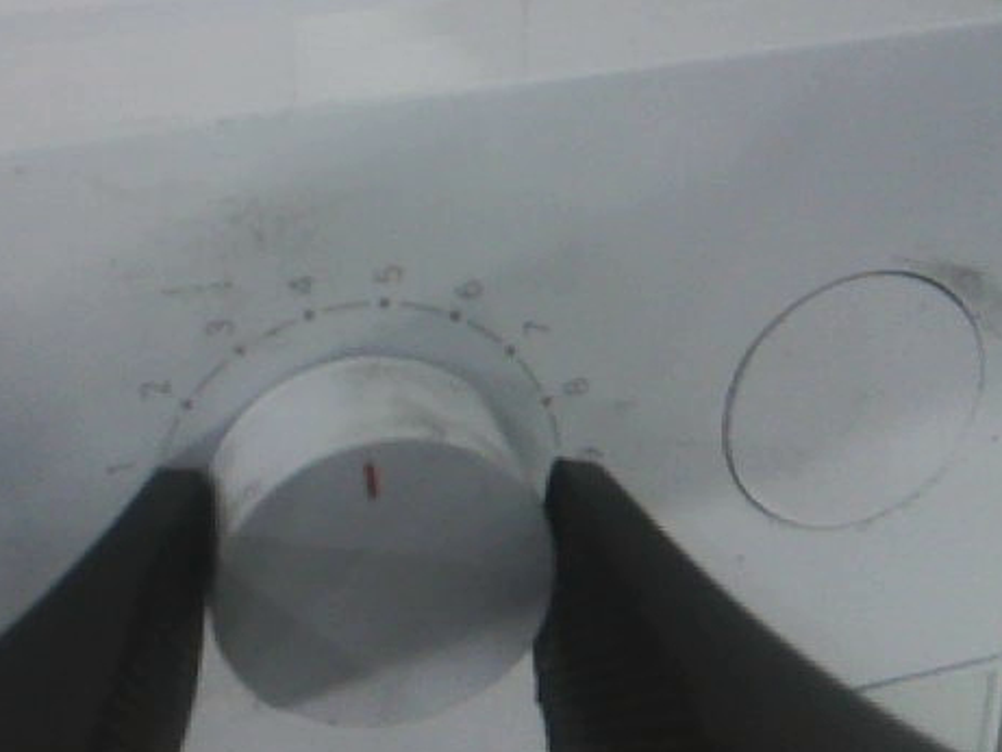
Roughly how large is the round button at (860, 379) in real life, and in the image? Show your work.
Real size ≈ 3.6 cm
Opposite edges: (790, 526), (913, 270)
Apparent size = √((913 − 790)² + (526 − 270)²) = 284 px
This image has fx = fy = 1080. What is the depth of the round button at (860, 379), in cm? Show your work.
Distance from the camera = focal length × real size ÷ apparent size = 1080 × 3.6 ÷ 284 = 13.7 cm
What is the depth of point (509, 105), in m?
0.116
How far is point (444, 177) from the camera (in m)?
0.117
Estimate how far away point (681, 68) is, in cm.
11.8
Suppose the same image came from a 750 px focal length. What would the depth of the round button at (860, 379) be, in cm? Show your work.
Distance from the camera = focal length × real size ÷ apparent size = 750 × 3.6 ÷ 284 = 9.5 cm
